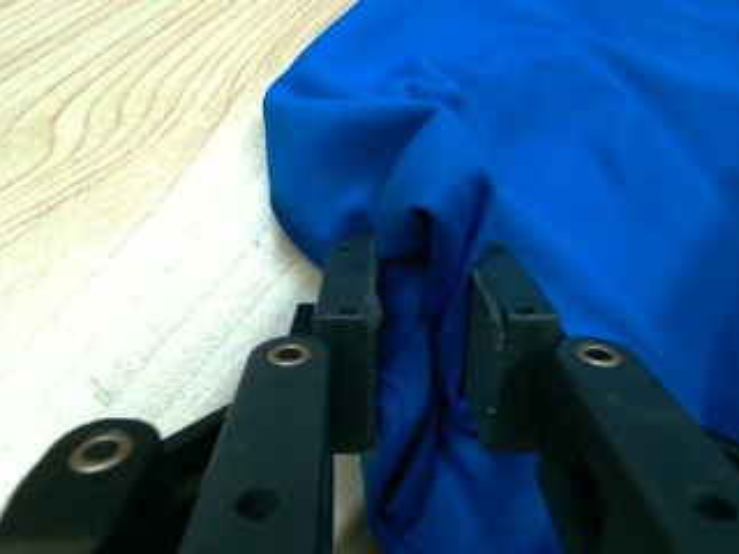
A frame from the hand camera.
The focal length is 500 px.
Along the viewing direction, how far away is point 405,365?
9.0 cm.
Along the viewing direction, how far away is the cloth at 636,148?
13.5 cm.
Along the viewing direction, how far away is point 652,308?
10.7 cm.
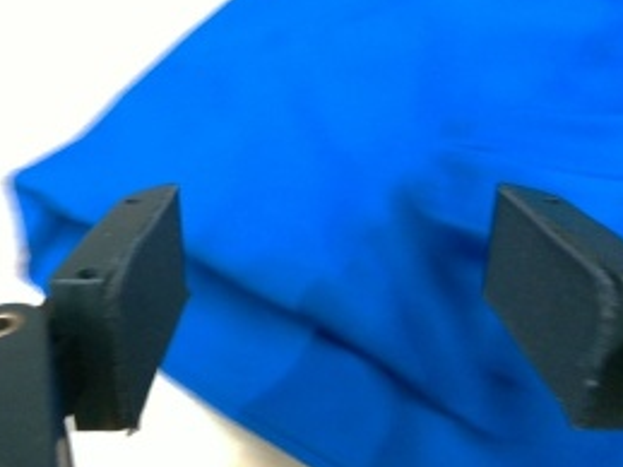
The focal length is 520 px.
Along the viewing direction, how far away is point 260,347?
14.3 cm.
Along the viewing direction, how far away is the blue cloth at 458,121?
17.0 cm.
Along the viewing direction, how far away is point 573,275?
7.8 cm.
